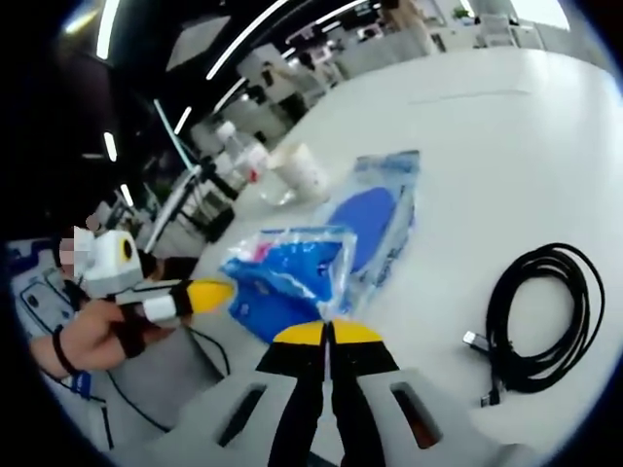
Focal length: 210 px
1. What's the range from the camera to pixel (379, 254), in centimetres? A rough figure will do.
Looks like 19 cm.
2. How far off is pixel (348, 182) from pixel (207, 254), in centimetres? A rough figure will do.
approx 38 cm
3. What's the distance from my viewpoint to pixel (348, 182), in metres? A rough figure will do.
Estimated at 0.28 m.
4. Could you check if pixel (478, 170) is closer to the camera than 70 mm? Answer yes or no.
no
